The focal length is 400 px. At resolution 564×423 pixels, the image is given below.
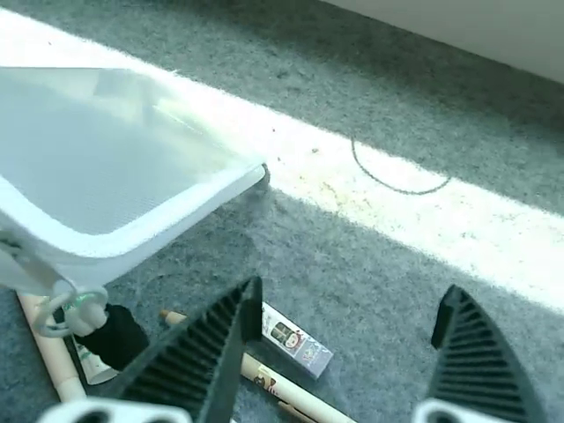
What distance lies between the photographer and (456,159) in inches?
13.32

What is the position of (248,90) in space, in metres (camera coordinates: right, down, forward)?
(-0.039, -0.108, 0.351)

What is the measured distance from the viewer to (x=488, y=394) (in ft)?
0.258

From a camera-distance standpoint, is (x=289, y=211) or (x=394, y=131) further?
(x=394, y=131)

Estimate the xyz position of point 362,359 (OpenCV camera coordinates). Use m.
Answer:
(0.043, 0.088, 0.239)

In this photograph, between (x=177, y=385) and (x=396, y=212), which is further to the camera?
(x=396, y=212)

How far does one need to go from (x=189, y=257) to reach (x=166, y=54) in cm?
20.6

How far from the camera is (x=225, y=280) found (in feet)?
0.836

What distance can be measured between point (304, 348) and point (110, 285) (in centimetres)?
12.4

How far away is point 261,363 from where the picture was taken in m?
0.224

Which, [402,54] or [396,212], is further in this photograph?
[402,54]

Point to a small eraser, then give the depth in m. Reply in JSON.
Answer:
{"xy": [295, 338], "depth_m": 0.226}

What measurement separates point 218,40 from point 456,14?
0.240m

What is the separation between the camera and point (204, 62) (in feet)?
1.192

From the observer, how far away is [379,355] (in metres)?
0.242

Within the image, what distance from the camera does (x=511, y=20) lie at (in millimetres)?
389

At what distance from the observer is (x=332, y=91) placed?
364mm

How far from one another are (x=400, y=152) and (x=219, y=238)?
0.555ft
